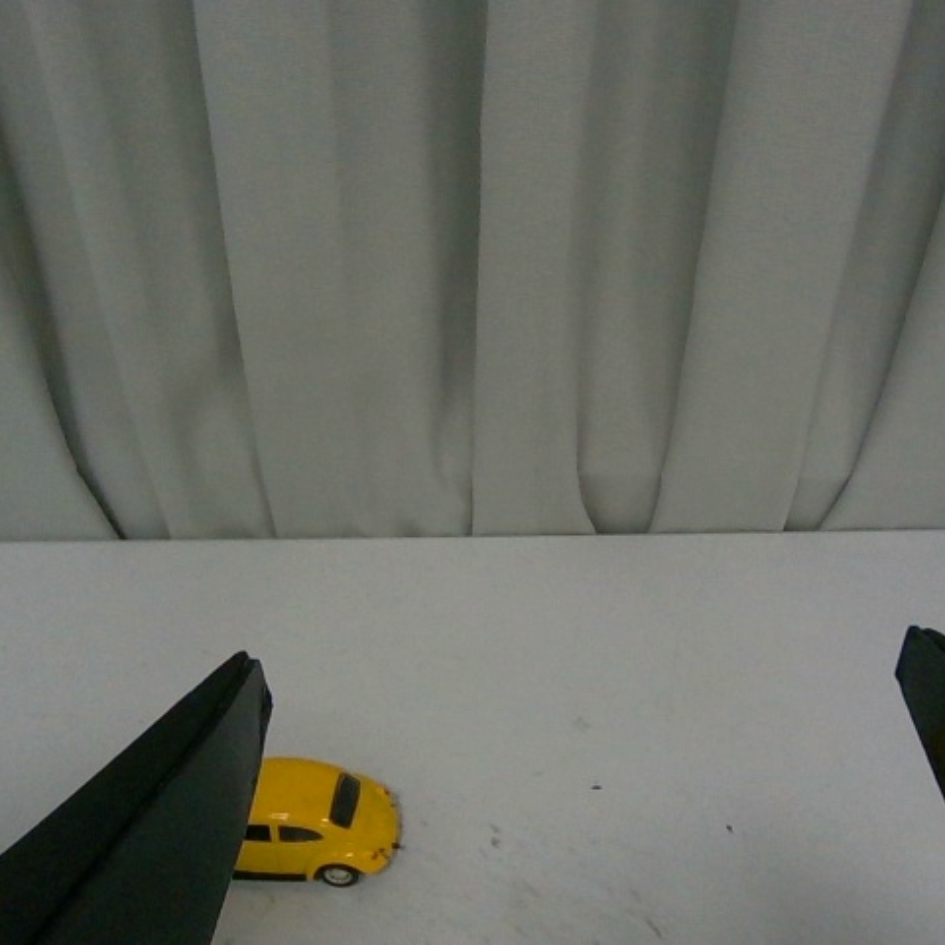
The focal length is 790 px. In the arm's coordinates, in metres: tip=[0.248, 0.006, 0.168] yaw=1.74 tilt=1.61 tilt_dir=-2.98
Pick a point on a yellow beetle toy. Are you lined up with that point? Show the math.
Yellow beetle toy: pixel (317, 823)
Going straight down, the gripper lands: below the picture
Gap right in the picture ≈ -0.085 m
Gap up in the picture ≈ 0.151 m
Picture right, in the arm's axes = (cos(yaw), sin(yaw)) = (cos(1.74), sin(1.74)) = (-0.168, 0.986)
Picture up, in the arm's axes = (-sin(yaw), cos(yaw)) = (-0.986, -0.168)
Move = gap right * picture right + gap up * picture up = -0.085 * (-0.168, 0.986) + 0.151 * (-0.986, -0.168) = (-0.135, -0.109) m
Target = tip + move = (0.248, 0.006) + (-0.135, -0.109) = (0.113, -0.103) m
Length of the move = sqrt((-0.135)^2 + (-0.109)^2) = 0.174 m
Lined up (within 0.02 m)? 0.174 >= 0.02, so no
